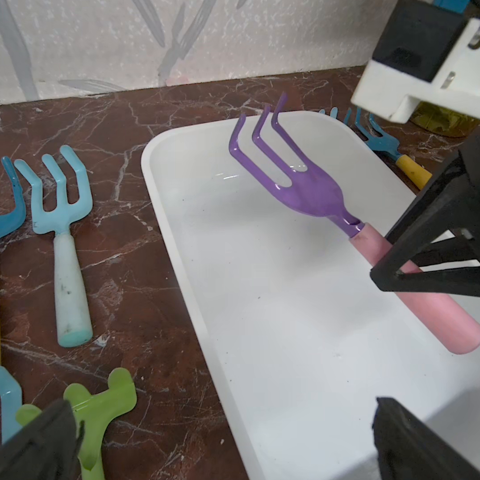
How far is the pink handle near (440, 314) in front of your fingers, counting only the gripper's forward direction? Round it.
10 cm
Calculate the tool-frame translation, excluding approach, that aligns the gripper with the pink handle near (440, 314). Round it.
right 15 cm and down 4 cm
